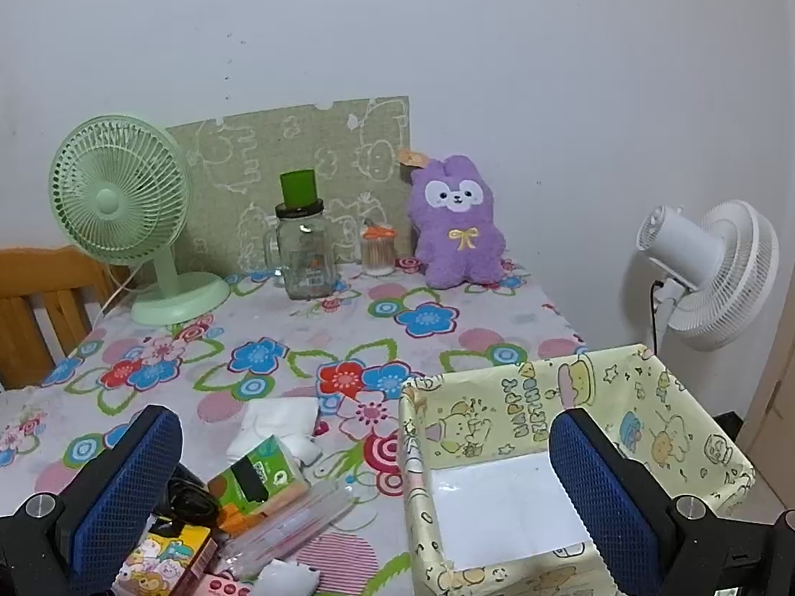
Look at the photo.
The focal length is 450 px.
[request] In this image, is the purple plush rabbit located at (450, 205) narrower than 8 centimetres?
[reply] no
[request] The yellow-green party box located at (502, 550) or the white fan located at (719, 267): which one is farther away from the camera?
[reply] the white fan
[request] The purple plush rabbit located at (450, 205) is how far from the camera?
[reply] 65.1 centimetres
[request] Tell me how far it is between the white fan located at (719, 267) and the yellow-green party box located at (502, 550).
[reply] 65.1 centimetres
